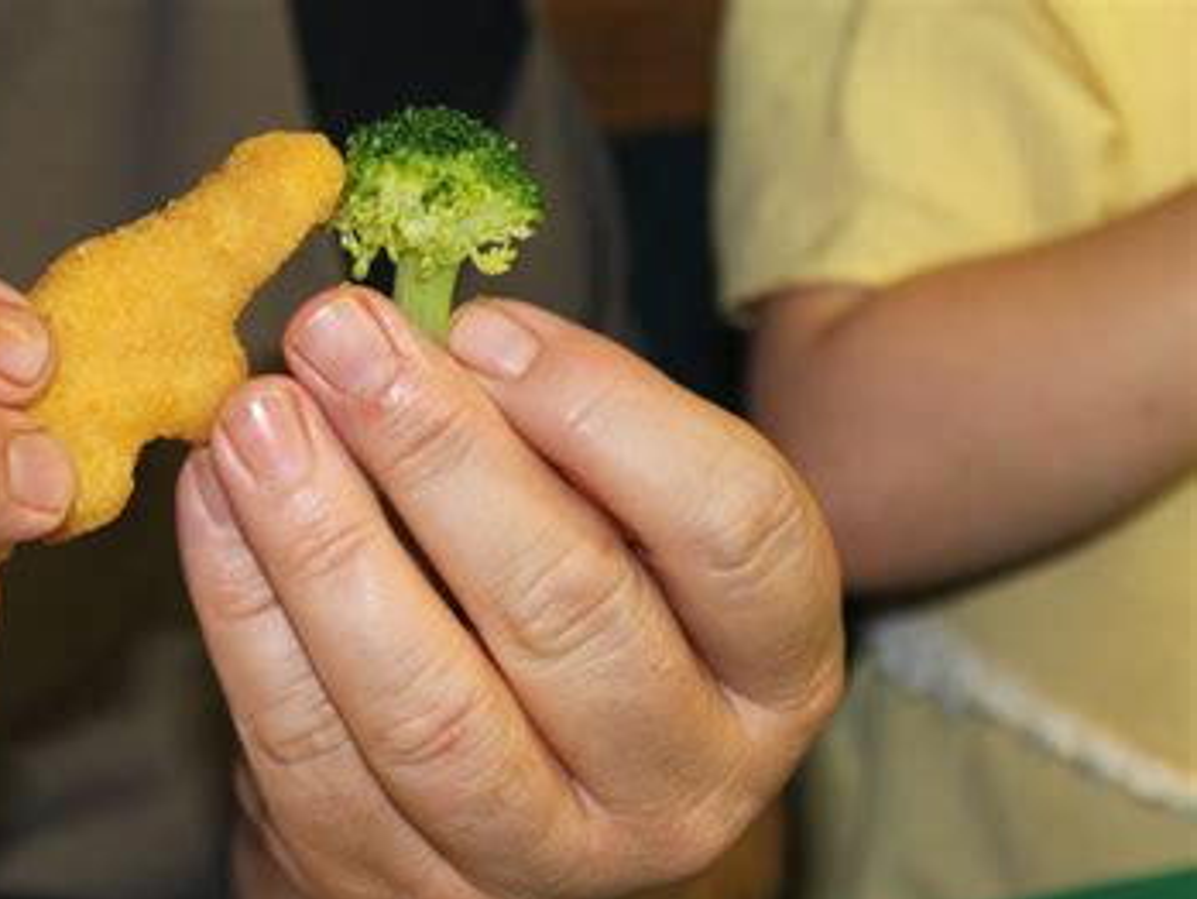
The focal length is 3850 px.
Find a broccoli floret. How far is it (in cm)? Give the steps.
Pixel: (433, 204)
Edges: (430, 334), (437, 108)
Apparent size = sqrt((437 - 430)^2 + (334 - 108)^2) = 226 px
Real size ≈ 2.6 cm
Depth = focal length * real size / apparent size = 3850 * 2.6 / 226 = 44.3 cm
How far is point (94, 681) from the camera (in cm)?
61.7
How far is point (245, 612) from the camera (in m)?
0.48
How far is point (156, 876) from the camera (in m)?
0.62
